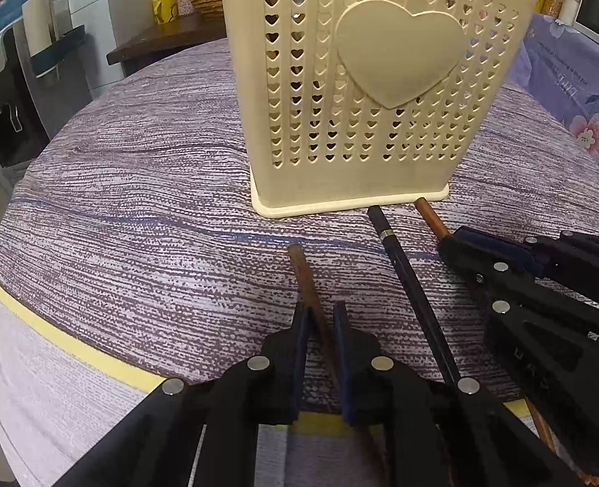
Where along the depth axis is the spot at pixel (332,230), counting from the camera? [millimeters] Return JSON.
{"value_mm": 156}
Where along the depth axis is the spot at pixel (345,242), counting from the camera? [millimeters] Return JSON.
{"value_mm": 151}
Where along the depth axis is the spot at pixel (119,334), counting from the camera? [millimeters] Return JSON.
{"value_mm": 121}
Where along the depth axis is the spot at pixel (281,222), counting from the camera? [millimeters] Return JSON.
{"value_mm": 159}
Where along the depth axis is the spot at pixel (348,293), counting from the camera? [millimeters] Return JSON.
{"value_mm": 135}
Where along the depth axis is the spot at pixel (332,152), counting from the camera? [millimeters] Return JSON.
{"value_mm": 131}
